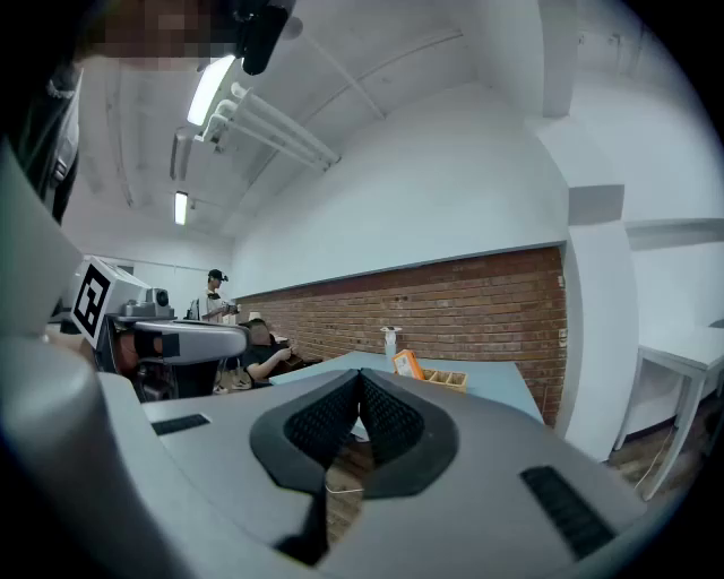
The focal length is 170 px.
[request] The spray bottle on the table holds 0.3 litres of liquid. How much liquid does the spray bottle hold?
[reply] The spray bottle holds 0.3 litres of liquid.
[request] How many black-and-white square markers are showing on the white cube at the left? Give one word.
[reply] One
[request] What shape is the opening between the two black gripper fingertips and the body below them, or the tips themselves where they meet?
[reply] The black fingertips taper to a point where they meet, like an upside-down V.
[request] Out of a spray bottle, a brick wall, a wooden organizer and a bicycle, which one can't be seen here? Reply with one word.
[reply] Bicycle
[request] Which object lies further away from the lens, the spot at pixel <387, 274> or the point located at <442, 377>?
[reply] the spot at pixel <387, 274>
[request] For this image, determine the depth of the spot at pixel <296, 195>. Give it in centimeters. No need to be exact. Say it as you would aloud.
[reply] two hundred twelve centimetres
